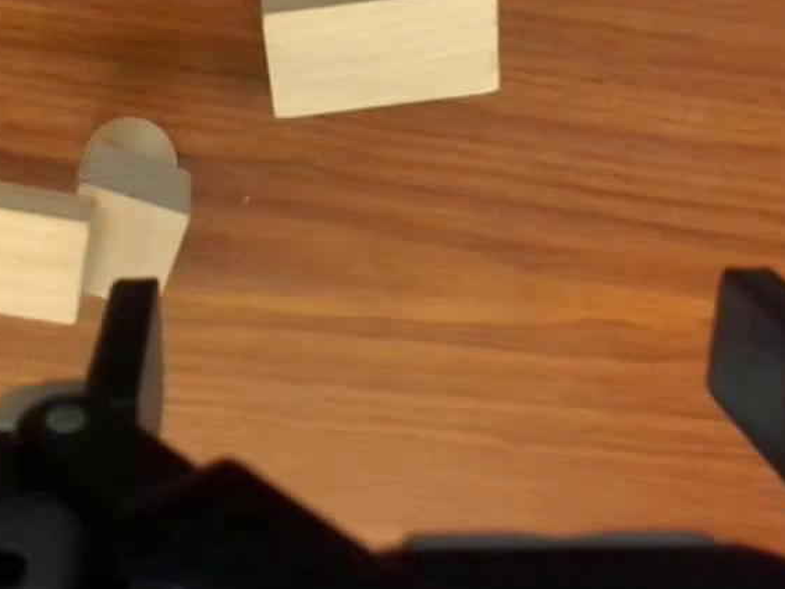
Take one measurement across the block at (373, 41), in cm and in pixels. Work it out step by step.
Physical size ≈ 6.3 cm
Opposite edges: (265, 55), (497, 26)
Apparent size = sqrt((497 - 265)^2 + (55 - 26)^2) = 234 px
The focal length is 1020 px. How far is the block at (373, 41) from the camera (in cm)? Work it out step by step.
Depth = focal length * physical size / apparent size = 1020 * 6.3 / 234 = 27.5 cm
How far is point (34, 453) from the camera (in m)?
0.108
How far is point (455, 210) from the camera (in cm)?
35.3
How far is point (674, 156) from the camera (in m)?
0.343
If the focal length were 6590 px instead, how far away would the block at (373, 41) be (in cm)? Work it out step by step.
Depth = focal length * physical size / apparent size = 6590 * 6.3 / 234 = 177.4 cm
